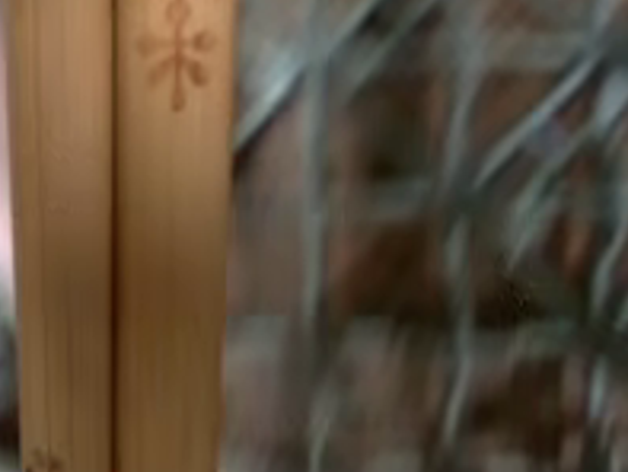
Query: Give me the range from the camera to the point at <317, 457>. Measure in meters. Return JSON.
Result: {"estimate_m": 0.299}
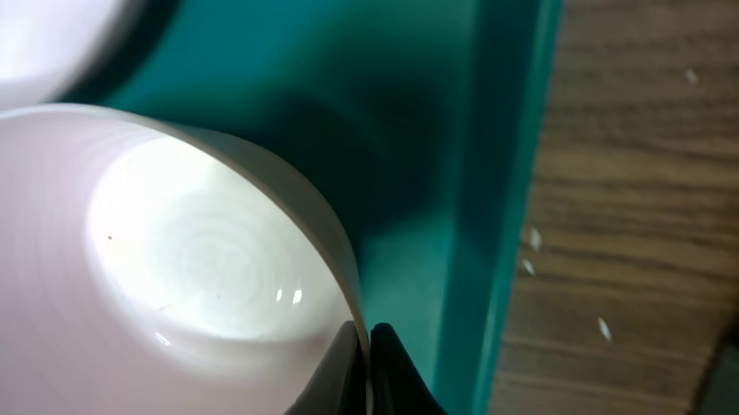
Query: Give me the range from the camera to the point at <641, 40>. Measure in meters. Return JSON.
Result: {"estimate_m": 0.095}
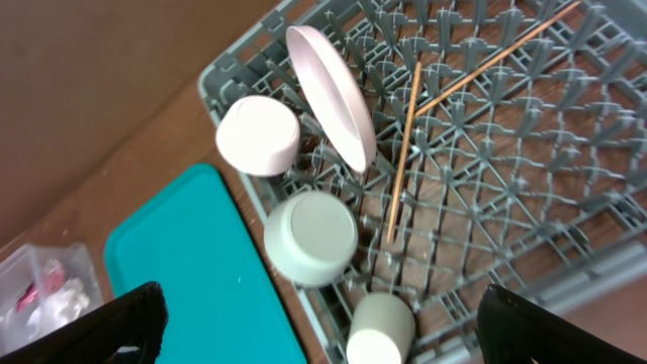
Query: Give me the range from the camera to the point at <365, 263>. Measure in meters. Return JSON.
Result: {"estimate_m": 0.455}
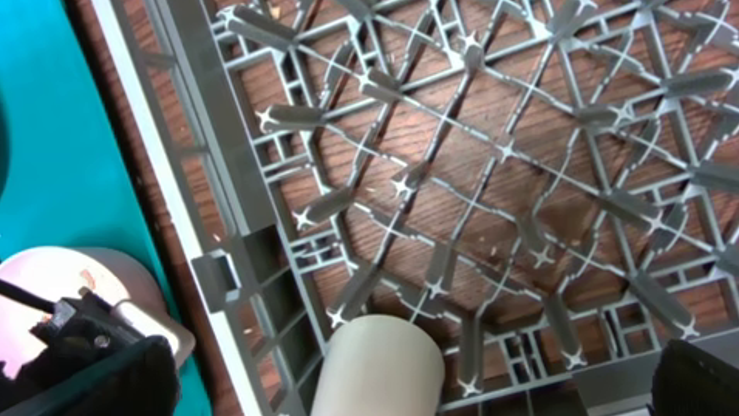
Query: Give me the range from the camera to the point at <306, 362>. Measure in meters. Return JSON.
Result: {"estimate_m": 0.328}
